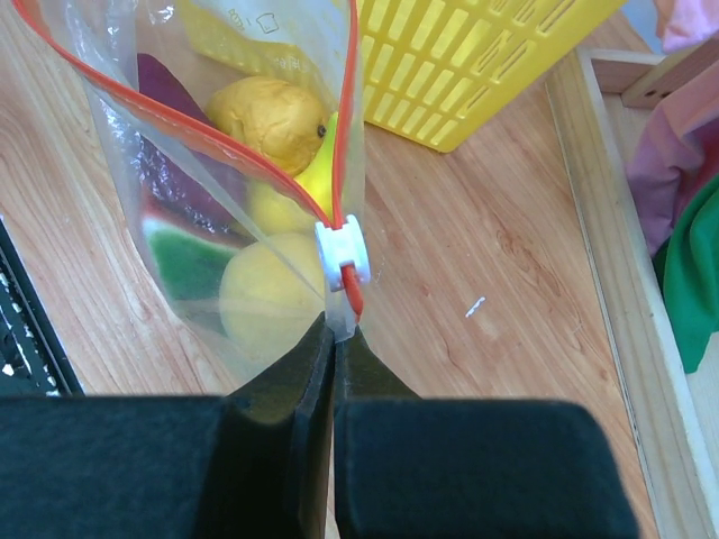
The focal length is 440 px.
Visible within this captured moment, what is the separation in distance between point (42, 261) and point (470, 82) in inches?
13.24

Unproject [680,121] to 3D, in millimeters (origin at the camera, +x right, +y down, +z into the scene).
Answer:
(244, -109, 326)

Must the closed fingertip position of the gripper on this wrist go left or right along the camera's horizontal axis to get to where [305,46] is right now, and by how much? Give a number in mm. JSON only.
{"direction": "left", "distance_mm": 20}

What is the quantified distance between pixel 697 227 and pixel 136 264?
407 mm

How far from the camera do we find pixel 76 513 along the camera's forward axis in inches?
1.11

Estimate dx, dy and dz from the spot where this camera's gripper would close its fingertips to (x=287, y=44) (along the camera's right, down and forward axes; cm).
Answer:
(-2.9, -13.5, 7.6)

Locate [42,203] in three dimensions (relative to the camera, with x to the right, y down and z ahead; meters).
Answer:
(-0.237, -0.048, 0.326)

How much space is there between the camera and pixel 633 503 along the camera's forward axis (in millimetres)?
362

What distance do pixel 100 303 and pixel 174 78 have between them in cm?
17.6

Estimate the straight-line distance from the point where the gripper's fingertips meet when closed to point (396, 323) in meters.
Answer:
0.22

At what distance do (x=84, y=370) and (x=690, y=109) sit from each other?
47.2 cm

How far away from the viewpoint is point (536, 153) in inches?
17.68

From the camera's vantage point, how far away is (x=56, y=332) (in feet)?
1.00

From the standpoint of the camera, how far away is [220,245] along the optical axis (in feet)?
0.64

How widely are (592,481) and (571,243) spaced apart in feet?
1.46

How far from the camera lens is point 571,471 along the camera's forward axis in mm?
30

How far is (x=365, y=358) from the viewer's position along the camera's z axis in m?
0.10

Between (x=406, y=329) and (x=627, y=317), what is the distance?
0.654ft

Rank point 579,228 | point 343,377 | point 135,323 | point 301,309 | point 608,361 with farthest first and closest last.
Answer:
point 579,228 > point 608,361 > point 135,323 > point 301,309 > point 343,377

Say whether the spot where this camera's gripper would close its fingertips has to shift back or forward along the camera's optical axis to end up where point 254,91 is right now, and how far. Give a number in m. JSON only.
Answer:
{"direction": "forward", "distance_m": 0.088}

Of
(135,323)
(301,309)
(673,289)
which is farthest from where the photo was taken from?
(673,289)

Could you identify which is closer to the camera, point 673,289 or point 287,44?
point 287,44

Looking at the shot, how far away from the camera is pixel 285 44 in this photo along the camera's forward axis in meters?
0.23

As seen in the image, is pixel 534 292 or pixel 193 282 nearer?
pixel 193 282

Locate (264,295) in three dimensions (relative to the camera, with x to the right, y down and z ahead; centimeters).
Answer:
(-4.1, 1.3, 19.5)

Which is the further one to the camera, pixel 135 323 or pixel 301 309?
pixel 135 323

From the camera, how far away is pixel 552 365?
383mm
